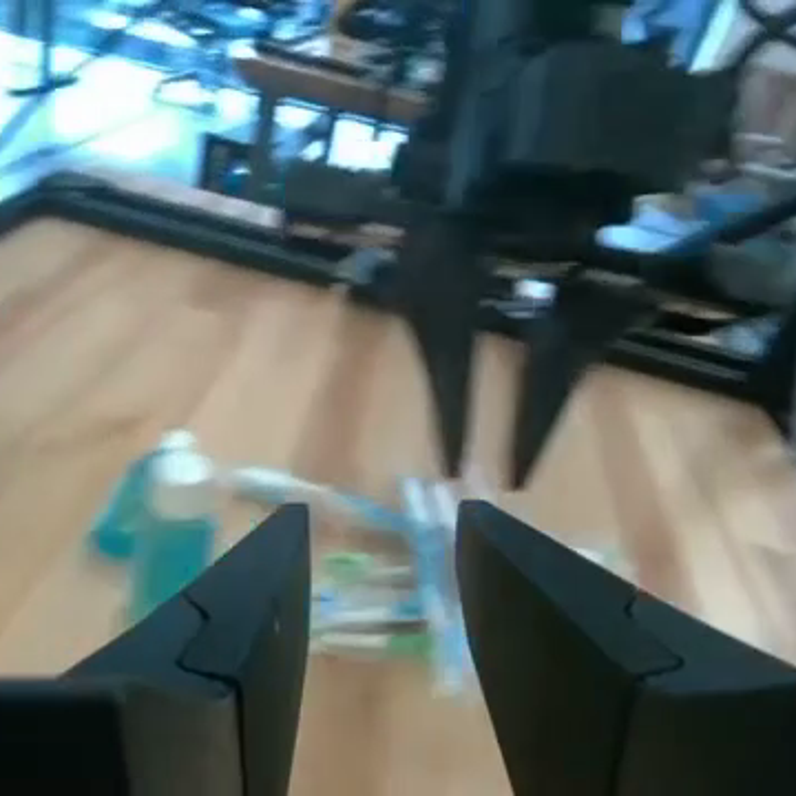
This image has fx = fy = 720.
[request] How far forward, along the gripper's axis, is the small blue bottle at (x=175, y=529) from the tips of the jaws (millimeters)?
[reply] About 166 mm.
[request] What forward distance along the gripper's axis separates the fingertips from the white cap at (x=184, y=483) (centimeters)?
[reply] 16.3 cm in the pointing direction.
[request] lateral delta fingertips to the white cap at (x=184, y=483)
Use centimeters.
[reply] 6.7 cm to the left.
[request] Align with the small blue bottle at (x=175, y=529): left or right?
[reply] The answer is left.
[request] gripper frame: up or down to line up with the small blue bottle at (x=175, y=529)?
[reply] Move the gripper down.
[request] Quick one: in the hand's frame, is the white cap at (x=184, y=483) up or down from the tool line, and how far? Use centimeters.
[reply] The gripper should go 7.3 cm down.
